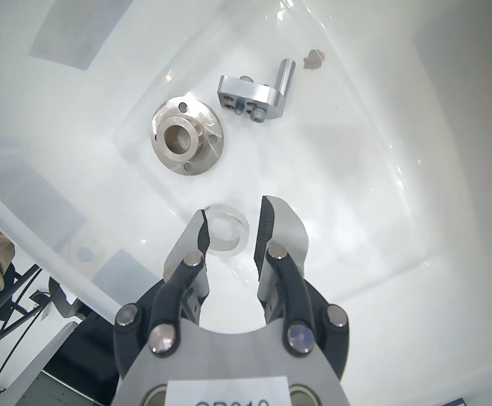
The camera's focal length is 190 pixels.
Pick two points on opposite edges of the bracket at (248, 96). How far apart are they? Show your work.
Actual size ≈ 4.8 cm
Edge pixels: (220, 104), (289, 86)
Size in pixels = √((289 - 220)² + (104 - 86)²) = 71 px
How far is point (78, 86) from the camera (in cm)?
14.1
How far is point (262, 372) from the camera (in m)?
0.052
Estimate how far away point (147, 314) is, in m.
0.070
